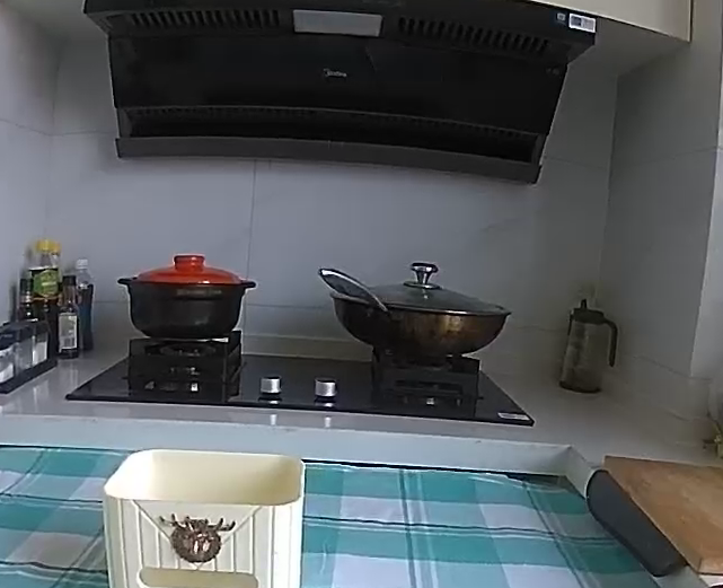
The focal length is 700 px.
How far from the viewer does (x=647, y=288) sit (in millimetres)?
1266

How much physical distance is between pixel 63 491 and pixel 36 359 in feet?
1.67

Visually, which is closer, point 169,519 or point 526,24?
point 169,519

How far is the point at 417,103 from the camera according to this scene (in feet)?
4.47

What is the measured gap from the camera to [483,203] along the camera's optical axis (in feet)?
5.03

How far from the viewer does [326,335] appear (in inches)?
60.61

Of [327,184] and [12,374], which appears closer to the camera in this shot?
[12,374]

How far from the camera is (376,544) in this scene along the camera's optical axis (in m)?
0.72

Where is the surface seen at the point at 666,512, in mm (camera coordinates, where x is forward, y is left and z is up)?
(665, -328, -220)

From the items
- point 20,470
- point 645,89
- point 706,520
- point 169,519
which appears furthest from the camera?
point 645,89

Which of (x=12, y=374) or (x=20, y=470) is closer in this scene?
(x=20, y=470)

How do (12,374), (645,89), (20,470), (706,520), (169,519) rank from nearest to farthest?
(169,519)
(706,520)
(20,470)
(12,374)
(645,89)

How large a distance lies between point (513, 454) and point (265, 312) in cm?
73.5

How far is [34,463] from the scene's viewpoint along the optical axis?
896 millimetres

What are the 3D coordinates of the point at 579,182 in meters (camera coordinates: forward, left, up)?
(1.536, -0.486, 0.276)

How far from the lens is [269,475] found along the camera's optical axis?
614 mm

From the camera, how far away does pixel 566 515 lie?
849 millimetres

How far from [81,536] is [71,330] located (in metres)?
0.80

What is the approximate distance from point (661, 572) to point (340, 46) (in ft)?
3.56

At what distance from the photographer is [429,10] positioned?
3.728 feet

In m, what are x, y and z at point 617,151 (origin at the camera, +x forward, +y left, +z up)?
(1.491, -0.564, 0.350)

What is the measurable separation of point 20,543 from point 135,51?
0.98m

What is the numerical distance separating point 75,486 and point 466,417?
1.969 feet
